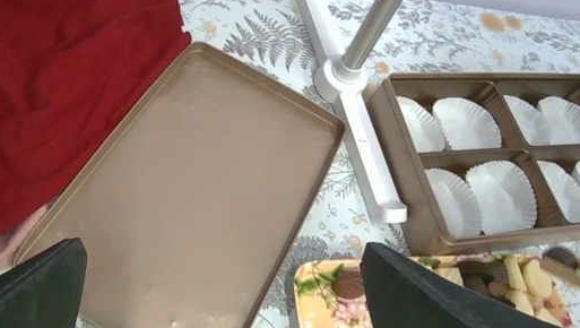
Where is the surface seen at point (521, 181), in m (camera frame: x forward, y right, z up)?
(0.579, 0.258, -0.021)

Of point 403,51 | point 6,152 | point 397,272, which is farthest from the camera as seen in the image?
point 403,51

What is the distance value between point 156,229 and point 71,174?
91 millimetres

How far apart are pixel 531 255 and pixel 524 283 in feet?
0.200

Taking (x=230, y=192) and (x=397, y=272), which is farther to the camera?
(x=230, y=192)

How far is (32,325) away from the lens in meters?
0.100

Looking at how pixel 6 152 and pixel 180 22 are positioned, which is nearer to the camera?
pixel 6 152

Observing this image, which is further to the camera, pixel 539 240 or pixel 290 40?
pixel 290 40

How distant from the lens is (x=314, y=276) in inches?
18.28

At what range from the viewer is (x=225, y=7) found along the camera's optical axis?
1.999ft

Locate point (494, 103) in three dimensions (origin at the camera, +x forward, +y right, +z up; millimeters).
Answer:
(621, 244, 72)

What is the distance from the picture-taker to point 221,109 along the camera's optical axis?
528mm

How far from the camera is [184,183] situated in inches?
18.49

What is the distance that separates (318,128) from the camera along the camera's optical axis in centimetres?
55.7

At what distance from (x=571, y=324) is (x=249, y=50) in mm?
455

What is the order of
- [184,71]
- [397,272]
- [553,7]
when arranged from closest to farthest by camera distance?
[397,272]
[184,71]
[553,7]

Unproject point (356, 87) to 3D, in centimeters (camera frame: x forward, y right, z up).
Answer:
(57.3, 7.4, 8.6)

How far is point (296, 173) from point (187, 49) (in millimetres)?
186

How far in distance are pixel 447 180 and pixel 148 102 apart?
33.9 centimetres

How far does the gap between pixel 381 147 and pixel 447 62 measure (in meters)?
0.208

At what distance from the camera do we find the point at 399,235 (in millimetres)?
524

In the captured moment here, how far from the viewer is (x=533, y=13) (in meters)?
0.817

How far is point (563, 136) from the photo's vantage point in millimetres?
658
